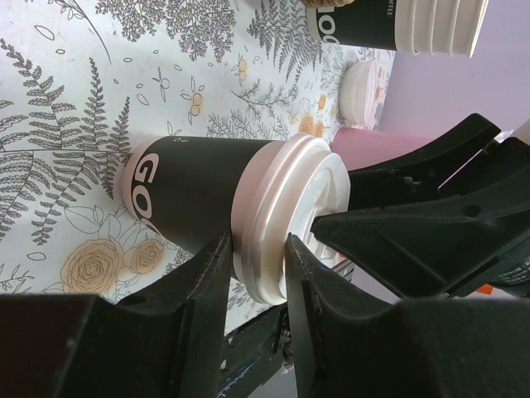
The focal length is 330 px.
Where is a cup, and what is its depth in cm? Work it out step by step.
Position in the image: (194, 188)
Endpoints: (234, 139), (237, 278)
Size in the image = √((237 - 234)² + (278 - 139)²) = 139 px
Actual size ≈ 7.2 cm
Depth = focal length · actual size / size in the image = 330 · 7.2 / 139 = 17.1 cm
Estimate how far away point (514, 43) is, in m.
0.621
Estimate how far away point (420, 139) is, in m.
0.453
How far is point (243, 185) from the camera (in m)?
0.143
